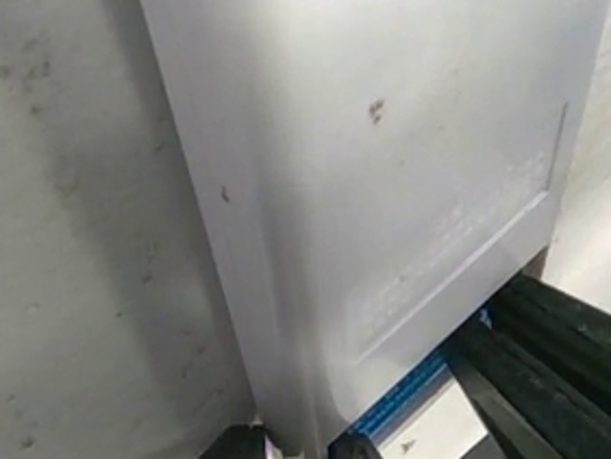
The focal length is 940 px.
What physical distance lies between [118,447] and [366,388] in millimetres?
34

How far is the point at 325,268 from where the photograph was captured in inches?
3.90

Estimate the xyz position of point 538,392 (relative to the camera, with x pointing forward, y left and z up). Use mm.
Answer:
(134, -34, -24)

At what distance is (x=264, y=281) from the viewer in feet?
0.33

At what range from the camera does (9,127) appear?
3.24 inches

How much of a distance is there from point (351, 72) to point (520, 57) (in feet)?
0.09

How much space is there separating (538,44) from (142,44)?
0.141 feet

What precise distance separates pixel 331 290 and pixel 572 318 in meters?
0.05

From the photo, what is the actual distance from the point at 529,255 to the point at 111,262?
6.9 cm

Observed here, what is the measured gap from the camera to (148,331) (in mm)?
114

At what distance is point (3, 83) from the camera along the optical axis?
0.261 ft

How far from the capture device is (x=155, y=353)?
0.12 m

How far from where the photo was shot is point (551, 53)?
10.6cm

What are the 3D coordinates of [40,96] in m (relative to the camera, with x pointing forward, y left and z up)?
(0.083, 0.023, 0.011)

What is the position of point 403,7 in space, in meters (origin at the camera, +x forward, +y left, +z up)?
(0.082, -0.008, 0.019)

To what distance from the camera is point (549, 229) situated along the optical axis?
14.3 cm

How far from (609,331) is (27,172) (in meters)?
0.09

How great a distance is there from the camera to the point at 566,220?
20.0cm
